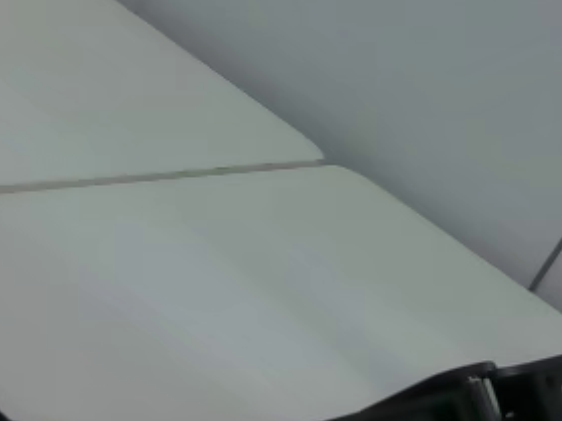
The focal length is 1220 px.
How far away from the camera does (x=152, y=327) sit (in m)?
0.519

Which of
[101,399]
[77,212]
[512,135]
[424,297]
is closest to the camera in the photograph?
[101,399]

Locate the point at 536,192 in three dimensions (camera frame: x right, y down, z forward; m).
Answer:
(0.180, -0.014, 0.888)

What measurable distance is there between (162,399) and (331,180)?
40.8 centimetres

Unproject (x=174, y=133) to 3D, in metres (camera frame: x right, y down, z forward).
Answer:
(-0.067, -0.048, 0.765)

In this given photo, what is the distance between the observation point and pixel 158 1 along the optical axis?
3.253ft

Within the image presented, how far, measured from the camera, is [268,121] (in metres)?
0.905

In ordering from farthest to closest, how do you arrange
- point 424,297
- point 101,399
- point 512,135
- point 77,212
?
point 512,135
point 424,297
point 77,212
point 101,399

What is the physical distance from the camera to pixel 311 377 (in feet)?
1.843

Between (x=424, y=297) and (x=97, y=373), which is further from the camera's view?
(x=424, y=297)

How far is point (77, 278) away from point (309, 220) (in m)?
0.256

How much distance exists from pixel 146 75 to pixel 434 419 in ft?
1.784

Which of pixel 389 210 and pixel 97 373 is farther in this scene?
pixel 389 210

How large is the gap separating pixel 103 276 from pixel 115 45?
14.50 inches

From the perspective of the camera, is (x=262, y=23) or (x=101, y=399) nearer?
(x=101, y=399)

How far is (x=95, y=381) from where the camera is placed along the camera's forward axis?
45.7cm

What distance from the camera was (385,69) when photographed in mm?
922

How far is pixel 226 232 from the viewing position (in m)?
0.663

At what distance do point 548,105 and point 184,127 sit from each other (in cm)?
26.6

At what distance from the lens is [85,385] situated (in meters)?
0.451

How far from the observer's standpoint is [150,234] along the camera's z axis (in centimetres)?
60.5

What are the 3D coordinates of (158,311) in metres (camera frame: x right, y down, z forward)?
(-0.054, 0.044, 0.536)

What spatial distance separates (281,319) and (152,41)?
0.392 metres
